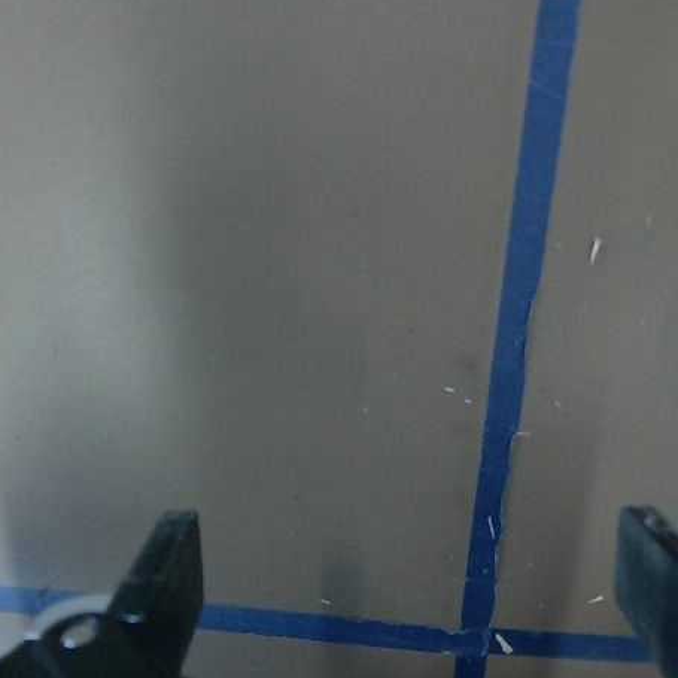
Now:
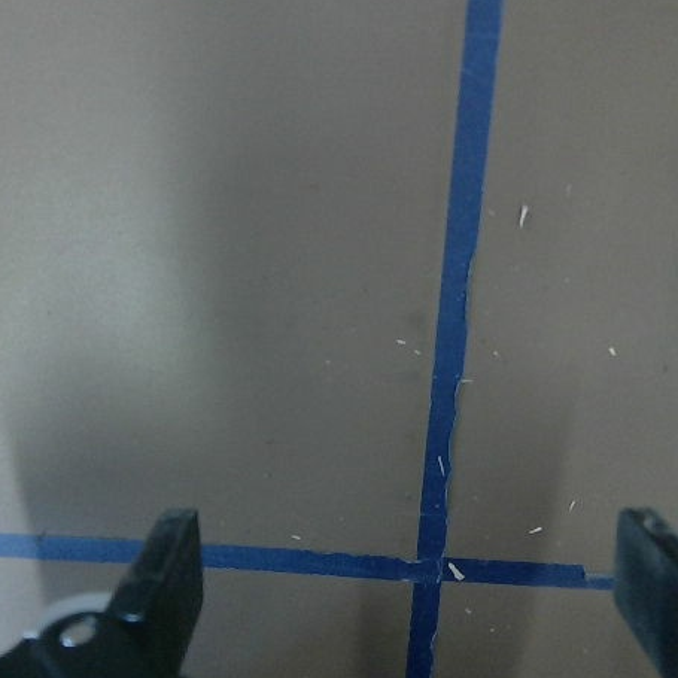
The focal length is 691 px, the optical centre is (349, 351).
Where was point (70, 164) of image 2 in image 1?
[81, 185]
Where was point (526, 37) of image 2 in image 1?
[606, 46]
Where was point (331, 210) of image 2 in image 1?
[374, 241]
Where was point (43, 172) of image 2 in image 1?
[51, 193]
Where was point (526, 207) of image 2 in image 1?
[599, 241]
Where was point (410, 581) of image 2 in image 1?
[452, 654]
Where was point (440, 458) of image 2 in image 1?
[490, 518]
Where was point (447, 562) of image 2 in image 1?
[495, 633]
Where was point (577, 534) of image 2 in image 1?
hidden
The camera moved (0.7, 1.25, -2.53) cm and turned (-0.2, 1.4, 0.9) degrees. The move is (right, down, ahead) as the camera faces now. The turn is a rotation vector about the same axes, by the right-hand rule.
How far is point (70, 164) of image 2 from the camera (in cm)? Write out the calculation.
Match in image 1: (81, 185)
Lens distortion: small
Corrected for the turn = (81, 185) rotated by (0.2, -1.4, -0.9) degrees = (59, 185)
Parallax in y = 185 - 164 = 21 px
Pixels from centre = 185 - 351 = -166 px
Depth = (focal length * move down - pixels from centre * move ahead) / parallax = (691 * 1.25 - (-166) * (-2.53)) / 21 = (863.75 - 419.98) / 21 = 443.77 / 21 = 21.1 cm
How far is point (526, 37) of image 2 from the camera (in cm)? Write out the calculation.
Match in image 1: (606, 46)
Lens distortion: small
Corrected for the turn = (606, 46) rotated by (0.2, -1.4, -0.9) degrees = (583, 42)
Parallax in x = 583 - 526 = 57 px
Pixels from centre = 583 - 349 = 234 px
Depth = (focal length * move right - pixels from centre * move ahead) / parallax = (691 * 0.7 - 234 * (-2.53)) / 57 = (483.7 - (-592.02)) / 57 = 1075.72 / 57 = 18.9 cm
